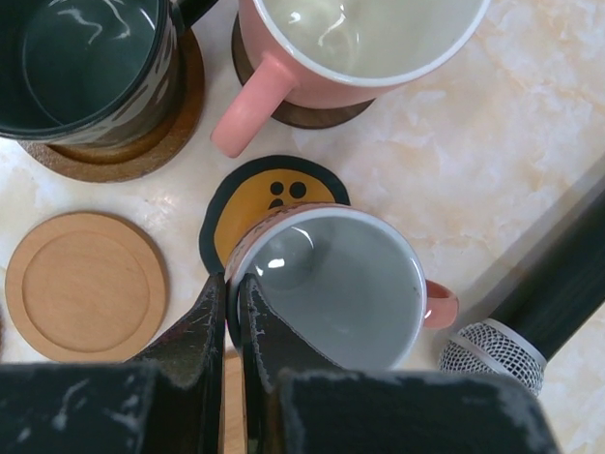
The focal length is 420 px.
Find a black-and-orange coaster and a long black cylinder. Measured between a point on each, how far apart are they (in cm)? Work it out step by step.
Black-and-orange coaster: at (276, 182), depth ≈ 23.9 cm
Long black cylinder: at (601, 248), depth ≈ 22.7 cm
Offset in the image plane ≈ 18.2 cm
Depth offset = 23.9 − 22.7 = 1.2 cm
Total distance = √(offset in the image plane² + depth offset²) = √(18.2² + 1.2²) = 18.2 cm
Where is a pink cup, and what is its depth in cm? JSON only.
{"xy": [339, 43], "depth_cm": 23.1}
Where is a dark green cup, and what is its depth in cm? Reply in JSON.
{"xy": [46, 64], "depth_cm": 21.3}
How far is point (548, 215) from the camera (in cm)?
25.5
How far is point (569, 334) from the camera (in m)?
0.224
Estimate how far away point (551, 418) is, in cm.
27.0
